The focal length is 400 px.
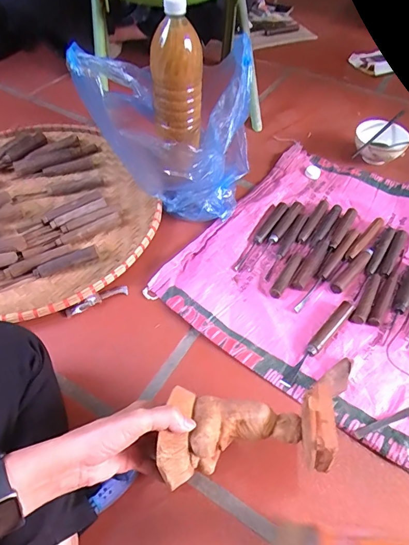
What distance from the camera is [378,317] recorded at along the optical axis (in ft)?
2.034

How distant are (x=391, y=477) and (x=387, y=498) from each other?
0.078ft

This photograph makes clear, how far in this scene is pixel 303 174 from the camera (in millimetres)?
834

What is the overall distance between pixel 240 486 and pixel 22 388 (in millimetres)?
278

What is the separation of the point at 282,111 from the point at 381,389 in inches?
29.04

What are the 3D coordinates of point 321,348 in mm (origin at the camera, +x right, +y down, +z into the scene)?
(172, 112, 585)

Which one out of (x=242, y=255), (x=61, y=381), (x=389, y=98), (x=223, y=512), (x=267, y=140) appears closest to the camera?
(x=223, y=512)

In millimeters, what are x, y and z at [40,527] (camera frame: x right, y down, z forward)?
(-151, 235, 367)

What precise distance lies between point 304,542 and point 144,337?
0.322 meters

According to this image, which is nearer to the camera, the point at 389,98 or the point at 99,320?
the point at 99,320

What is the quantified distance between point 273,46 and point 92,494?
4.253 feet

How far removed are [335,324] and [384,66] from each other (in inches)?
36.27

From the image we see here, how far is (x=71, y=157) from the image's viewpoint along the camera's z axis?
33.58 inches

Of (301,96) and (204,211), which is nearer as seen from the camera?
(204,211)

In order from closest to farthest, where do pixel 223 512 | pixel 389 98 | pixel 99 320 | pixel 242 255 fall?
pixel 223 512
pixel 99 320
pixel 242 255
pixel 389 98

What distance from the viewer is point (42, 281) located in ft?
2.125

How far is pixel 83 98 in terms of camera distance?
63.7cm

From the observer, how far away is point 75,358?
563 millimetres

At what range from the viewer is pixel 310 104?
1.047 m

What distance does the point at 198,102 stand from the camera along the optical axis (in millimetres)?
704

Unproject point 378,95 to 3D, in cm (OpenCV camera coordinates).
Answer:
(46.3, -47.2, 106.0)

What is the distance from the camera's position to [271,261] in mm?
691

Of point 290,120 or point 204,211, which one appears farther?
point 290,120
